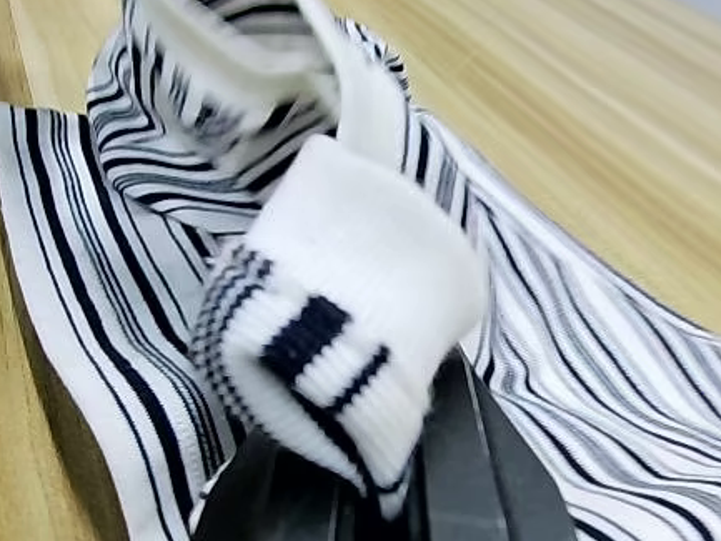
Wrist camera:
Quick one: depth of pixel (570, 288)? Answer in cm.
19.8 cm

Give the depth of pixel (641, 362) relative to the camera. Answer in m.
0.170 m

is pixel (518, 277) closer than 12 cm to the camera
no

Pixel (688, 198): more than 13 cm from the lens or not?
yes

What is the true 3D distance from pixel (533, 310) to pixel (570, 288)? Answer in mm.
27 mm

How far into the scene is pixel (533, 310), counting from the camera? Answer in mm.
182 mm

